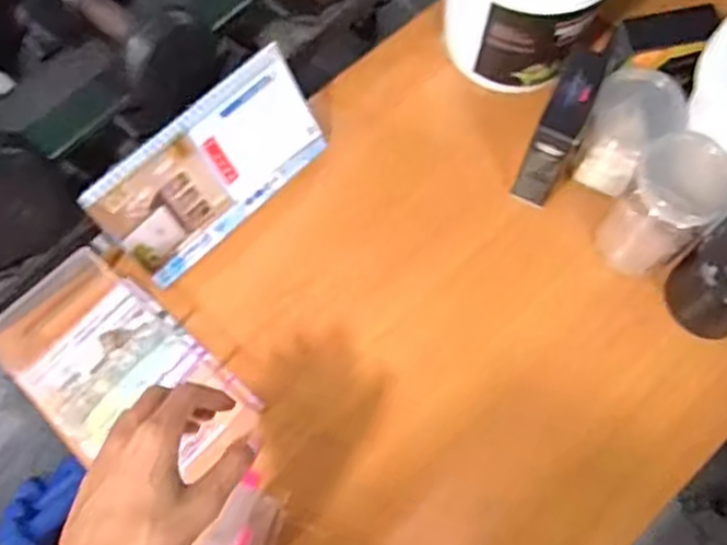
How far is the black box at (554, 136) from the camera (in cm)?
83.2
